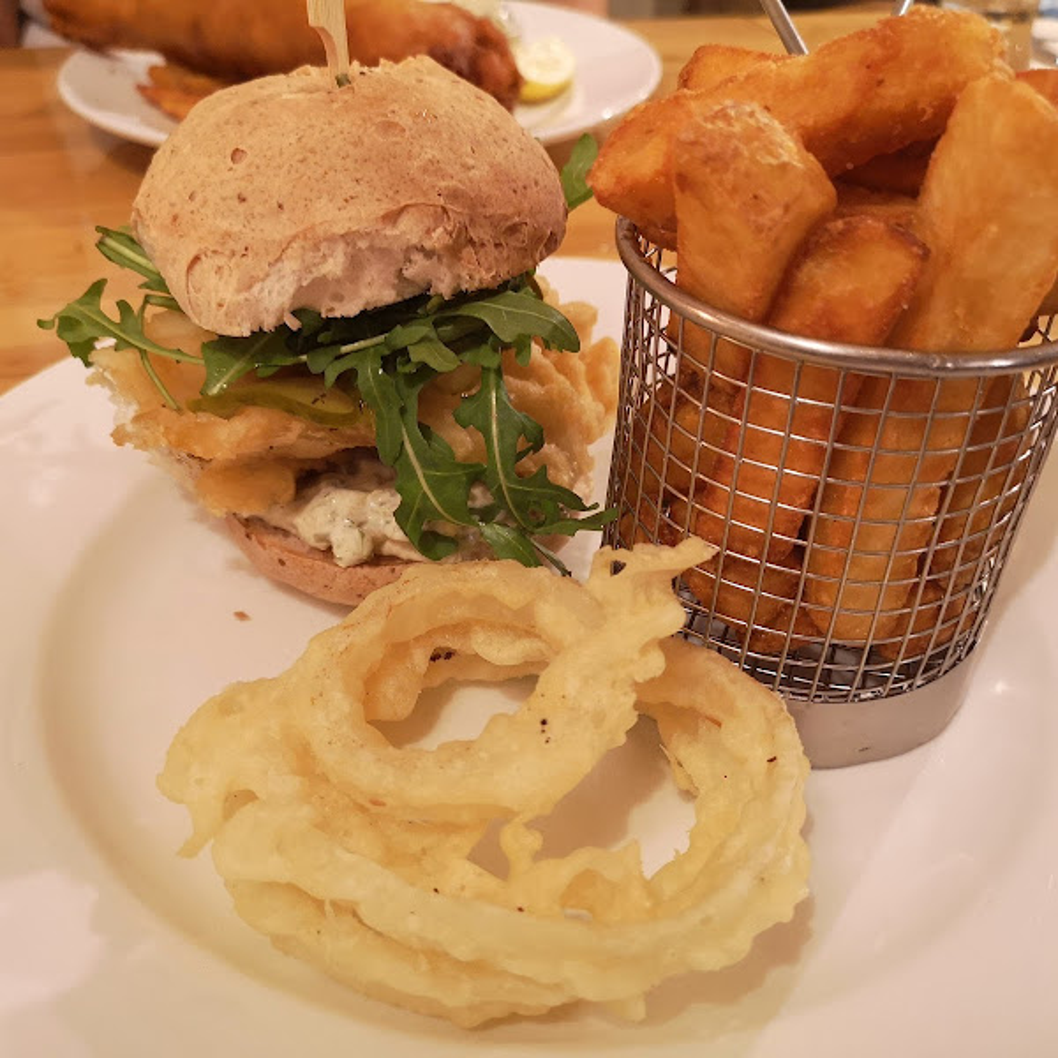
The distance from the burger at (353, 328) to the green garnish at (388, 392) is 18 mm.
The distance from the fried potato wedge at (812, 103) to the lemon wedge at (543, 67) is 340 mm.
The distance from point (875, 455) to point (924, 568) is 28 mm.
